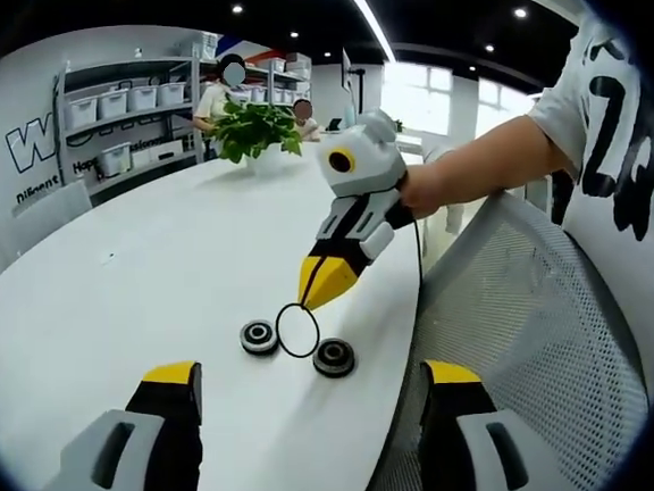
> I want the one farther from the camera, pixel (367, 426) or pixel (458, 250).
pixel (458, 250)
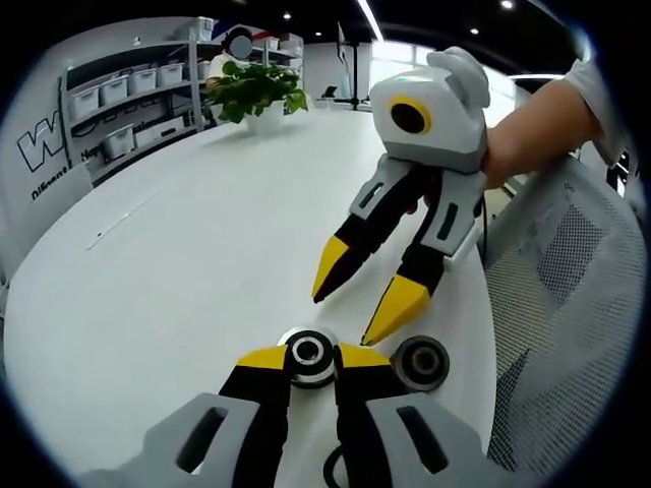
> I want the one farther from the camera, pixel (306, 211) or pixel (304, 188).
pixel (304, 188)
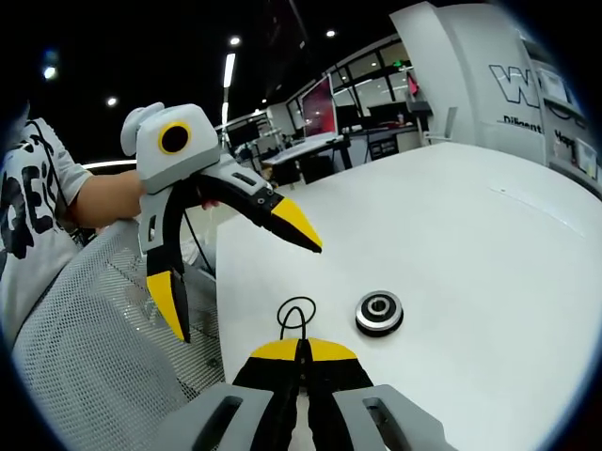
> I want the one farther from the camera, pixel (403, 123) or pixel (319, 378).
pixel (403, 123)
